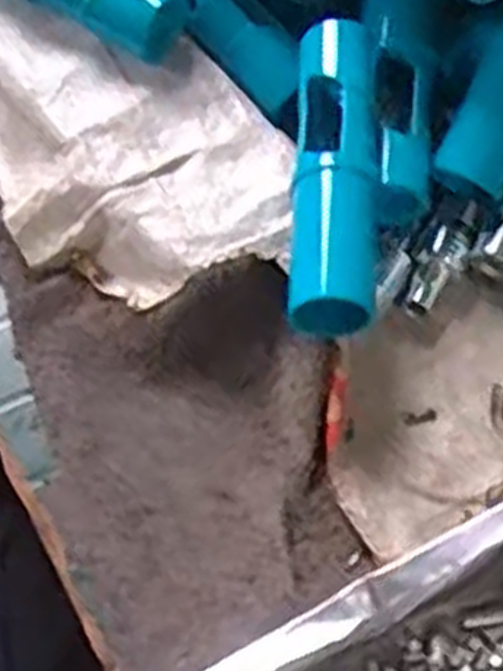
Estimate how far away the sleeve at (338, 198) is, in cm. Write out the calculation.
Edges: (343, 18), (328, 339)
Physical size ≈ 11.8 cm
Size in the image = √((343 − 328)² + (339 − 18)²) = 321 px
Focal length ≈ 1110 px
Depth = focal length × physical size ÷ size in the image = 1110 × 11.8 ÷ 321 = 40.8 cm
